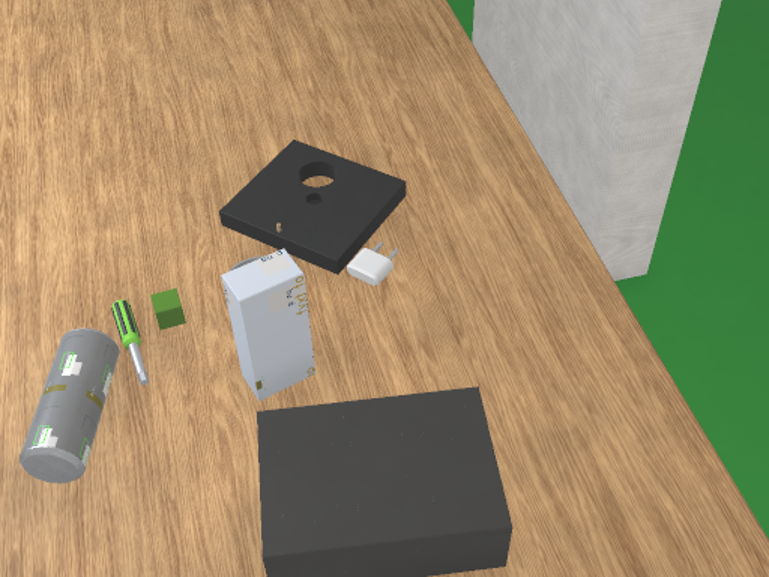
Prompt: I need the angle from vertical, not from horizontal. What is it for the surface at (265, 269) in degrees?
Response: 90

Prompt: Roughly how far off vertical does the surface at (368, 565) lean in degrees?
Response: 0

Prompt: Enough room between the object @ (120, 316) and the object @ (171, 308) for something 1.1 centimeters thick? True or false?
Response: true

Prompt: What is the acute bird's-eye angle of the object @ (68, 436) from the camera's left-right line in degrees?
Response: 88

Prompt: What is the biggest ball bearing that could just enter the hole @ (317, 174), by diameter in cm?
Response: 4.3

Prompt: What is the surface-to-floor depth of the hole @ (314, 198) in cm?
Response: 0.9

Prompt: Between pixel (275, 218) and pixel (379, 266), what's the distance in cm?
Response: 12.8

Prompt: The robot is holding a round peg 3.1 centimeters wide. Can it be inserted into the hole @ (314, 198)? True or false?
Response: false

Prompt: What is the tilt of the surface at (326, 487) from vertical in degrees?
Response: 90

